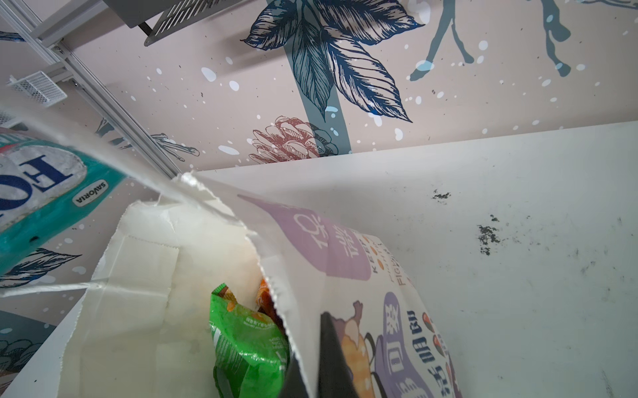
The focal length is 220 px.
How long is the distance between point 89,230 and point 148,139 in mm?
288

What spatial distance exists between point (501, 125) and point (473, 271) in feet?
1.00

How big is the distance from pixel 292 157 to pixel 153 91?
1.309ft

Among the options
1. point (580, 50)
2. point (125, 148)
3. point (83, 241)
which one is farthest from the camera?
point (125, 148)

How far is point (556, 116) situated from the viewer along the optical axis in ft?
1.33

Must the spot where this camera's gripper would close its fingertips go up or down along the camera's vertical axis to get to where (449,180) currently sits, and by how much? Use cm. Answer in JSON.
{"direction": "up", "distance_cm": 7.8}

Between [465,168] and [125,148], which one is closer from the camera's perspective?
[465,168]

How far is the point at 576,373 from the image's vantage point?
217 mm

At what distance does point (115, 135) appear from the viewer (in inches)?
25.75

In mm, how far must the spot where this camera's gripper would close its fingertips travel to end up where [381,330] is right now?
36

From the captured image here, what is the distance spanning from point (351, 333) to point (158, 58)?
67.6 cm

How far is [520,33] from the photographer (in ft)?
1.13

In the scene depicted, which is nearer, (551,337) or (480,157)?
(551,337)

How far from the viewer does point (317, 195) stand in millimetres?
494

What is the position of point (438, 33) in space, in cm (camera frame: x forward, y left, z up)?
(36.9, -20.0, 25.3)

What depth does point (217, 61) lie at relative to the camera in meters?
0.49

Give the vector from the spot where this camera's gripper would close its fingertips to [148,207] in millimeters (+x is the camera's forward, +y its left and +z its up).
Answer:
(82, 135, 43)

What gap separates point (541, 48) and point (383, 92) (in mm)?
243

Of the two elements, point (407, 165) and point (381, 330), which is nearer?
point (381, 330)

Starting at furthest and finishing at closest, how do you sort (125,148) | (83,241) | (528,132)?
(125,148) → (83,241) → (528,132)

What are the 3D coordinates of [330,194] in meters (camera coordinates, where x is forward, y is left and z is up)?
(0.484, -0.029, 0.005)

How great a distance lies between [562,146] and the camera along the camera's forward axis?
0.38m

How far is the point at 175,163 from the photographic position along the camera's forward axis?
2.537 ft

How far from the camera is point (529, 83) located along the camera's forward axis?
38.3cm

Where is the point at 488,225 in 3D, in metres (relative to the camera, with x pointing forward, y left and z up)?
(0.335, -0.257, -0.041)

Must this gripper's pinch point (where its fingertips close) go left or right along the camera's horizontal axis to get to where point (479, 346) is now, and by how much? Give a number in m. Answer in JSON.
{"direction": "right", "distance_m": 0.184}

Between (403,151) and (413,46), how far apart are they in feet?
0.61
